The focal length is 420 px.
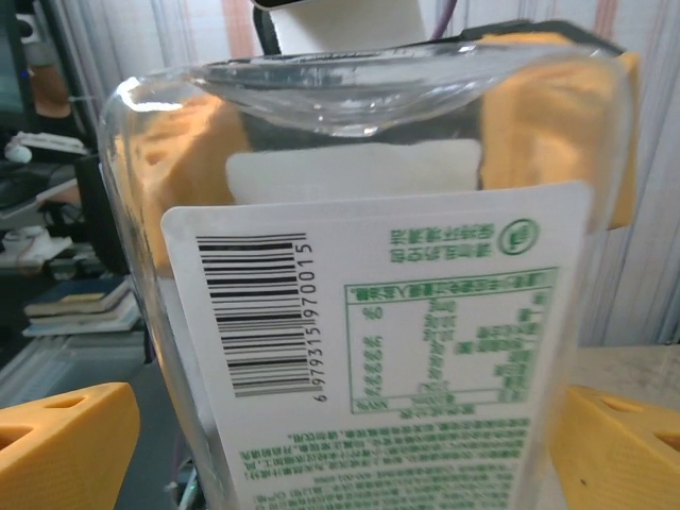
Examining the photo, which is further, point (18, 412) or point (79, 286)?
point (79, 286)

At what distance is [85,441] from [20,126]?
532 mm

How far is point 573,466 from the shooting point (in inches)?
3.29

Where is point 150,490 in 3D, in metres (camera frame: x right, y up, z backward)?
(-0.257, -0.327, -0.570)

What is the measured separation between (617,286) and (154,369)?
88.3cm

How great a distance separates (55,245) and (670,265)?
1521 millimetres

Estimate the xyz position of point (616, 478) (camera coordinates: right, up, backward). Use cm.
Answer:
(4.8, -3.9, -7.1)

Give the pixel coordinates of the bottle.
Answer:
[372, 320]

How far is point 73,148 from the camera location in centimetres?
64.3

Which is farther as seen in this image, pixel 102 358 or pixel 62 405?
pixel 102 358

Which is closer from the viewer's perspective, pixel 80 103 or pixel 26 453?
pixel 26 453

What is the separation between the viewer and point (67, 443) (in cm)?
7.2

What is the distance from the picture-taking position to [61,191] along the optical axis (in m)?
0.618

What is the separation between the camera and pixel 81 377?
0.784 m

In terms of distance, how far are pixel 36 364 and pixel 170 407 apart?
1.115 ft

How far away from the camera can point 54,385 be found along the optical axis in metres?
0.770

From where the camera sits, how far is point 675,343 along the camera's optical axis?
0.783m

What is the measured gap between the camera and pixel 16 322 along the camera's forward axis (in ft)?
3.060
